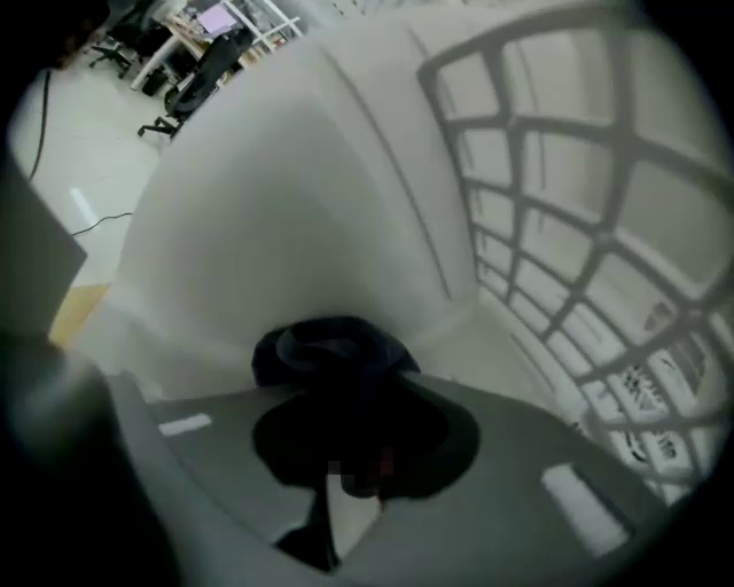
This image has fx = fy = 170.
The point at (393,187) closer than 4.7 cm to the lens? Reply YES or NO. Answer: NO.
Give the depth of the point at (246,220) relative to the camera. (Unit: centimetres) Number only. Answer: 6.9
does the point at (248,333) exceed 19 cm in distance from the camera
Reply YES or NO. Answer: NO.
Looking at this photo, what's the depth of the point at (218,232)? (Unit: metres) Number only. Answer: 0.066
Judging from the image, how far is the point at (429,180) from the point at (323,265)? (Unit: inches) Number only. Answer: 2.9
